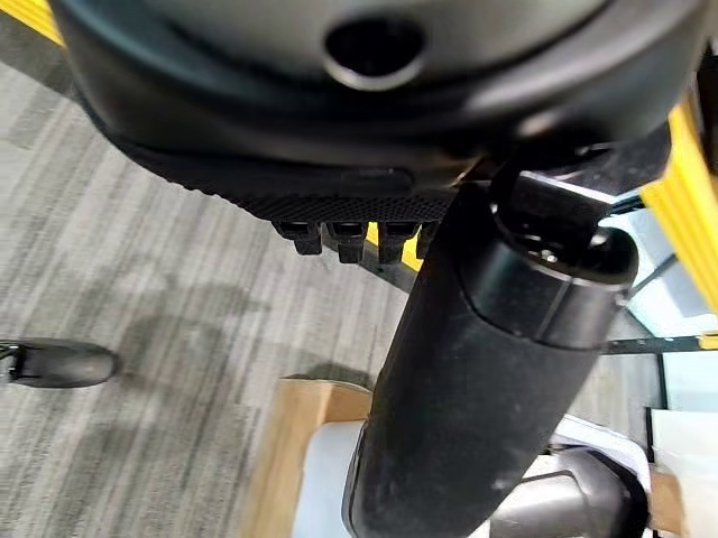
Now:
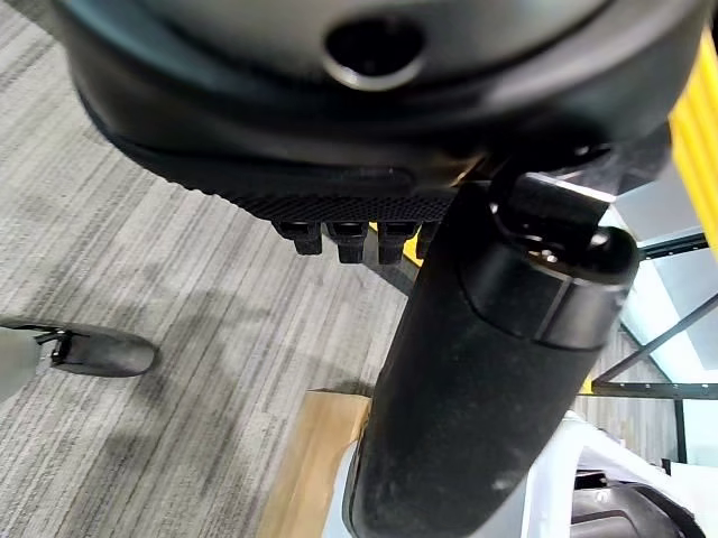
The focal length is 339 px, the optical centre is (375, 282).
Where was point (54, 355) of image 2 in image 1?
[11, 371]
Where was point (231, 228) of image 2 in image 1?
[179, 222]
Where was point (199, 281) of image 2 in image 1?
[151, 281]
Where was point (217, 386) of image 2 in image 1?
[184, 383]
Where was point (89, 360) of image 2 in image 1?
[46, 372]
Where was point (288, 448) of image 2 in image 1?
[265, 434]
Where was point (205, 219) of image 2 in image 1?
[150, 215]
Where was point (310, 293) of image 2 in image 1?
[271, 281]
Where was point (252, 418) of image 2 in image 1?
[225, 410]
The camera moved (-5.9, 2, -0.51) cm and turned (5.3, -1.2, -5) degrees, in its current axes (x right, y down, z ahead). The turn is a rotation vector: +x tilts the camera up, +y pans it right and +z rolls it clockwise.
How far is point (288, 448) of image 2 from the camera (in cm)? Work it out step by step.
Same point in image 1: (265, 434)
Lens distortion: small
Without the rotation = (265, 434) rotated by (-5.3, 1.2, 5) degrees = (253, 462)
Shift in x = 253 - 288 = -35 px
Pixels from centre = 253 - 375 = -122 px
Depth = (focal length * move right - pixels from centre * move ahead) / shift = (339 * (-5.9) - (-122) * (-0.51)) / (-35) = (-2000.1 - 62.22) / (-35) = -2062.32 / (-35) = 58.9 cm
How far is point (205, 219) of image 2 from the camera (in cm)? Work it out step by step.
Same point in image 1: (150, 215)
Lens distortion: small
Without the rotation = (150, 215) rotated by (-5.3, 1.2, 5) degrees = (169, 229)
Shift in x = 169 - 205 = -36 px
Pixels from centre = 169 - 375 = -206 px
Depth = (focal length * move right - pixels from centre * move ahead) / shift = (339 * (-5.9) - (-206) * (-0.51)) / (-36) = (-2000.1 - 105.06) / (-36) = -2105.16 / (-36) = 58.5 cm
